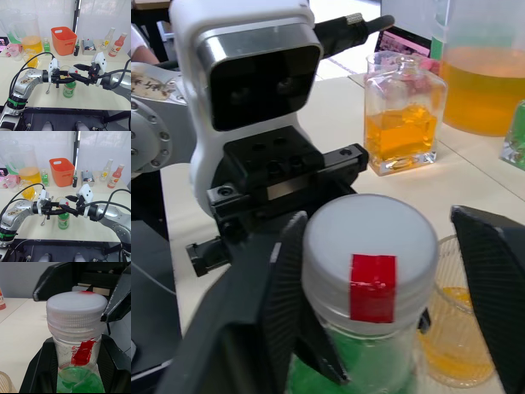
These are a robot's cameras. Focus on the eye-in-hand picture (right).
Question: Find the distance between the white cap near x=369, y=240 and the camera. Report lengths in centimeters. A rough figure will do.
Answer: 9 centimeters

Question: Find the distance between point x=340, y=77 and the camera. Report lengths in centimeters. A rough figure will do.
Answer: 73 centimeters

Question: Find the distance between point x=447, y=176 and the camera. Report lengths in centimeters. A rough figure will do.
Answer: 44 centimeters

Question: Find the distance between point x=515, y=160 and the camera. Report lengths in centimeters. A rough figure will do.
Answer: 45 centimeters

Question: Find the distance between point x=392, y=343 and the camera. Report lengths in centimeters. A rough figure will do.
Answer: 9 centimeters

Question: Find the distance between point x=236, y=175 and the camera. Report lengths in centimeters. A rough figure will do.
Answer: 14 centimeters

